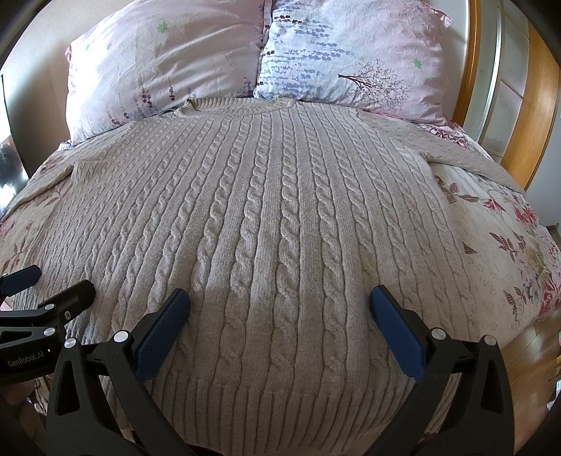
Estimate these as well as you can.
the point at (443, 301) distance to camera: 4.4 in
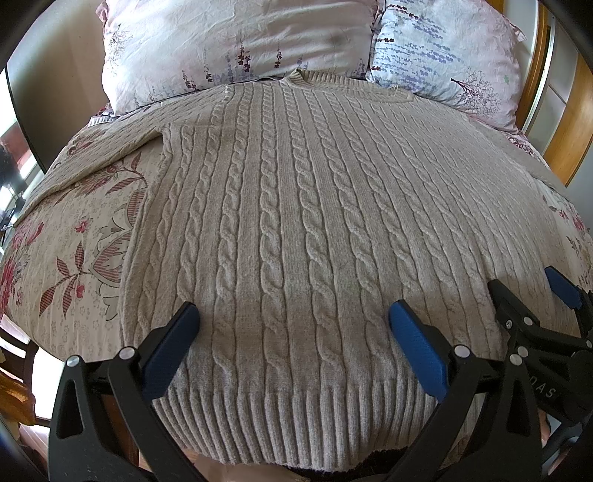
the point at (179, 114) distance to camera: 9.9 in
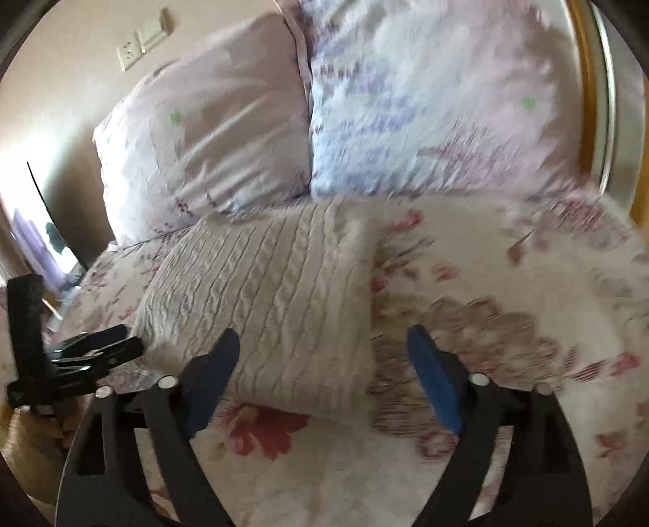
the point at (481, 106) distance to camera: 8.4 in
